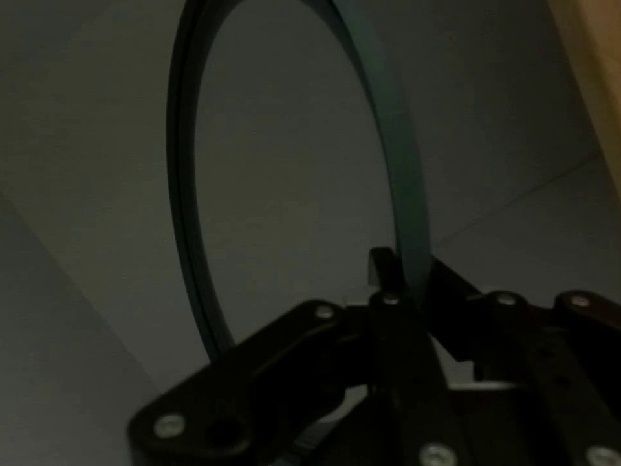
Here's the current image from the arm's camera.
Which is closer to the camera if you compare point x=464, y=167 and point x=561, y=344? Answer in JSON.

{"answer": "point x=561, y=344"}

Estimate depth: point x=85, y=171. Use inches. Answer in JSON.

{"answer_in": 18.7}

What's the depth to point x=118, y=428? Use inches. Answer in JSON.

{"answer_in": 18.1}

